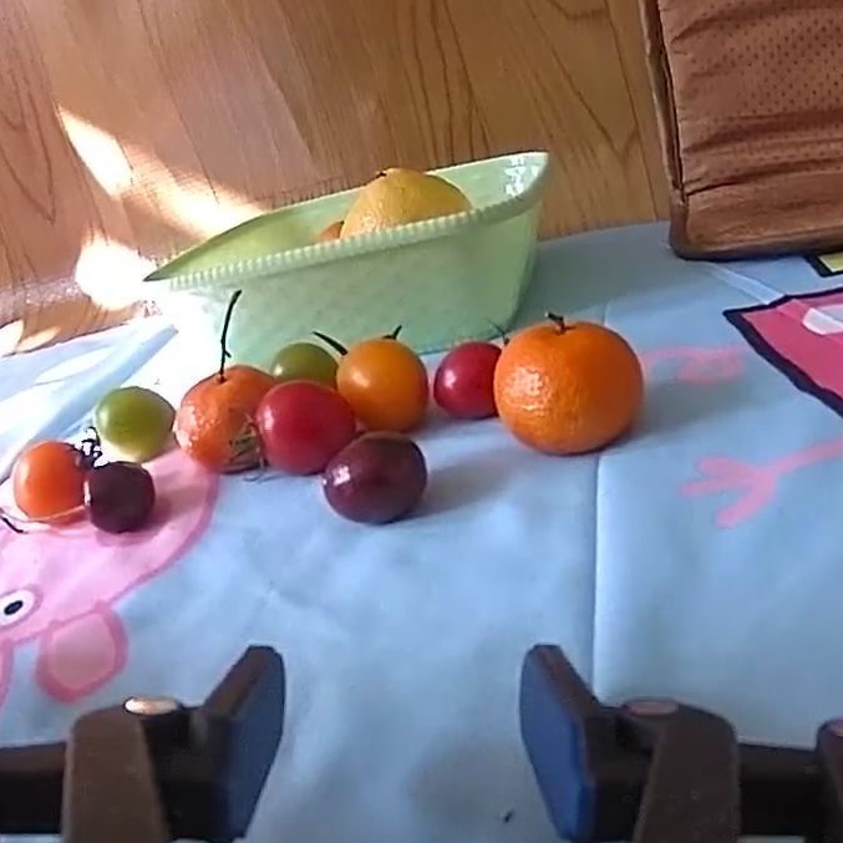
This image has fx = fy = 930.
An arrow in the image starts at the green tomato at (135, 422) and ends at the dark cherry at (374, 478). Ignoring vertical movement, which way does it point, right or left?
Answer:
right
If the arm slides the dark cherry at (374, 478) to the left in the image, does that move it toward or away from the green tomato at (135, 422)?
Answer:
toward
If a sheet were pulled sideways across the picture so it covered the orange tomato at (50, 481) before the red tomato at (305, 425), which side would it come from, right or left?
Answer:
left
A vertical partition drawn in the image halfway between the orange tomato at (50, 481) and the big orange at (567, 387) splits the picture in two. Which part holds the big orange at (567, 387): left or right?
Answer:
right
